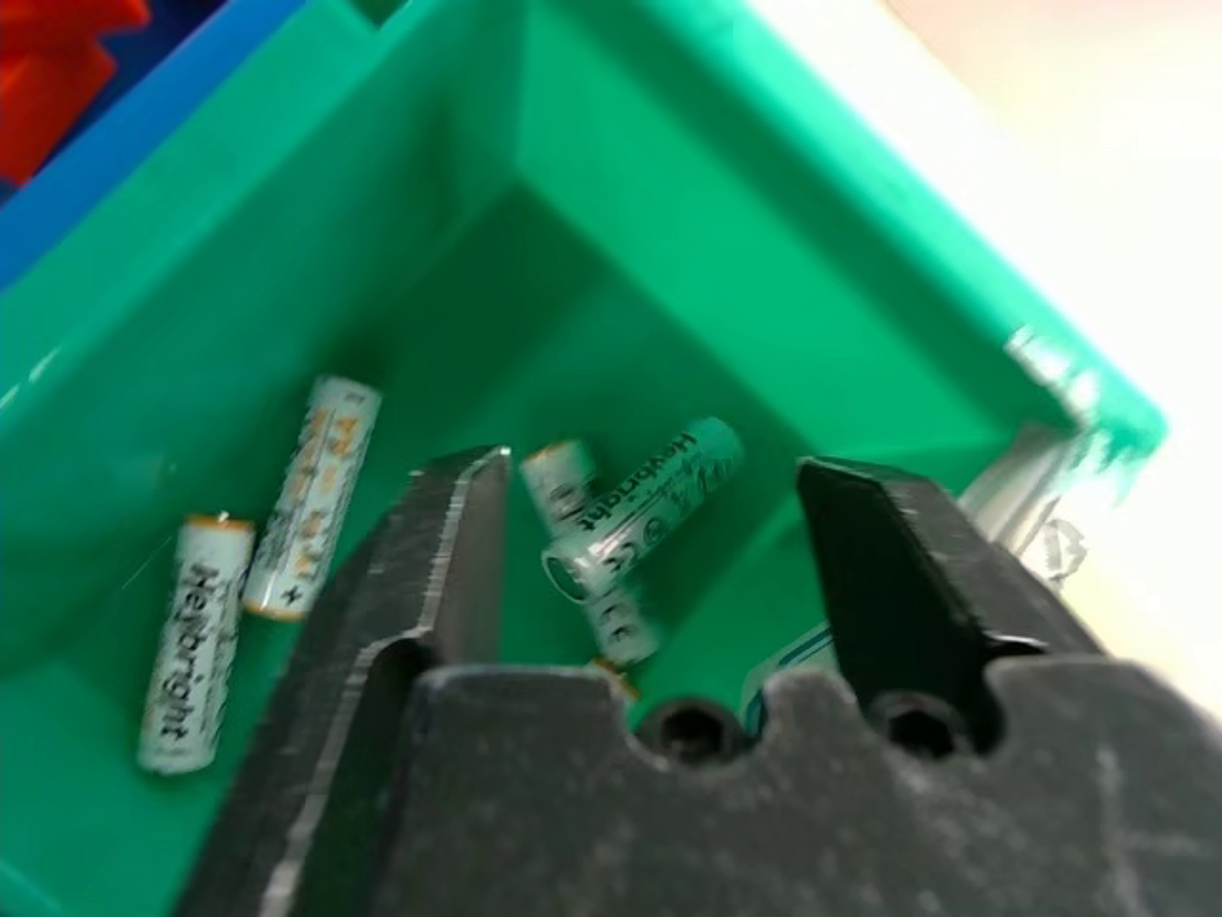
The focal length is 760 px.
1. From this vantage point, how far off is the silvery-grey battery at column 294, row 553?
Around 185 millimetres.
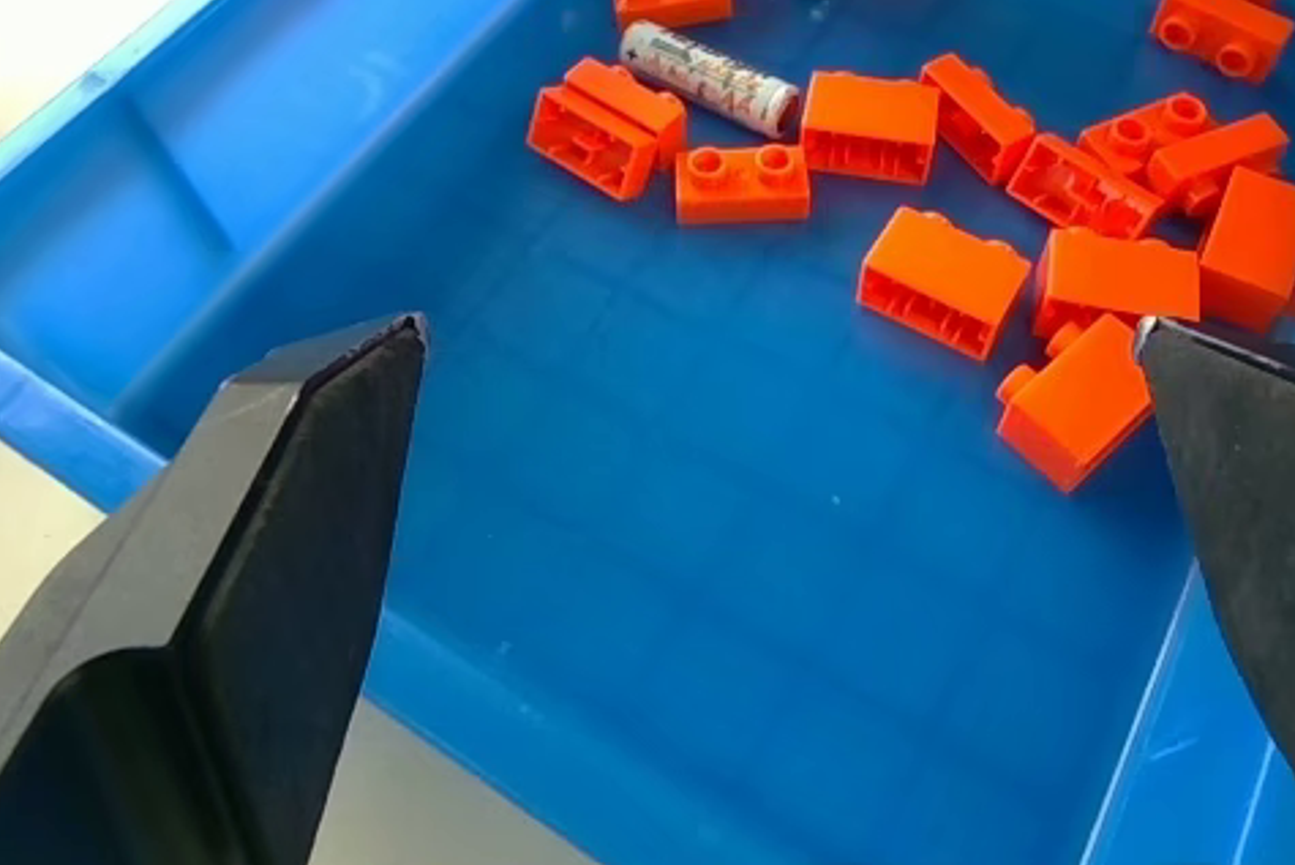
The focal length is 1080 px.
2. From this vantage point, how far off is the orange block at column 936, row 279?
Around 213 millimetres.
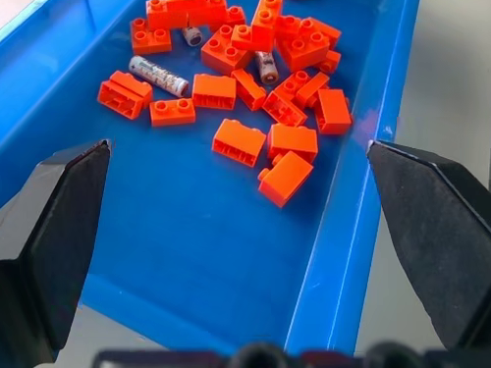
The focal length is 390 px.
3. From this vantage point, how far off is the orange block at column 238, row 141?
Around 238 millimetres.
